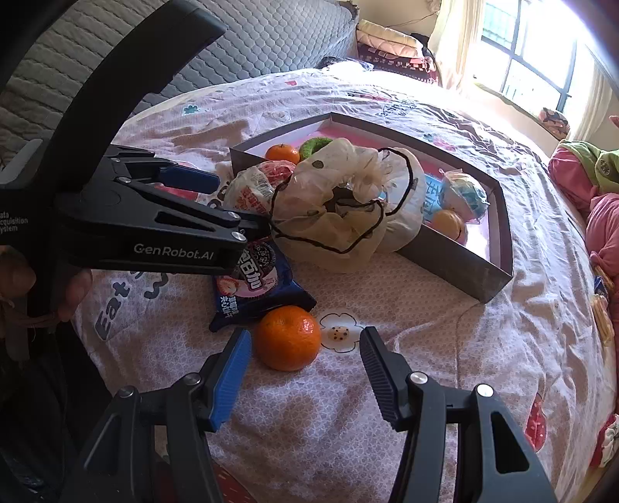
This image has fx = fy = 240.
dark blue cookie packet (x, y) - [256, 286]
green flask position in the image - Not in frame
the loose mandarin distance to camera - 12.4 centimeters
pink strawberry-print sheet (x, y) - [425, 348]
